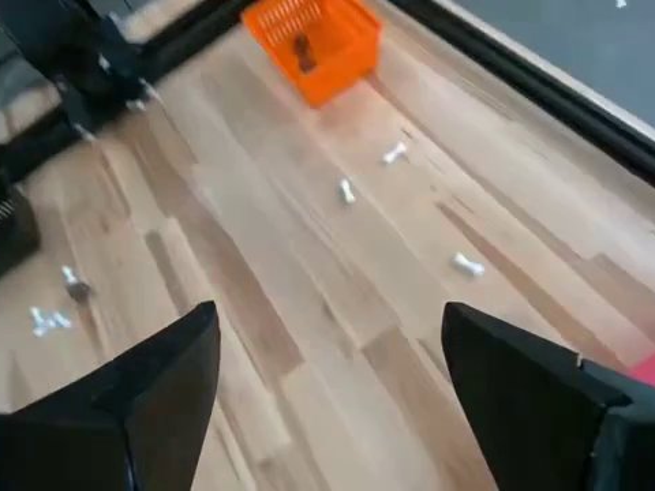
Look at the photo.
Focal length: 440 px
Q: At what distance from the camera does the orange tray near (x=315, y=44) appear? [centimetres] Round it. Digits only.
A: 55
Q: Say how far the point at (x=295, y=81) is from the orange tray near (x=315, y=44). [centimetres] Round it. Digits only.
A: 11
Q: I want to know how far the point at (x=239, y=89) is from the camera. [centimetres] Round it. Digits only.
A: 55
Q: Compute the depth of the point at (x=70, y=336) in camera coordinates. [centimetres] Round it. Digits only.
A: 46
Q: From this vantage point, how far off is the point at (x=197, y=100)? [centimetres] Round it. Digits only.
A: 57
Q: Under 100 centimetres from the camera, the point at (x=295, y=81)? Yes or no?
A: yes
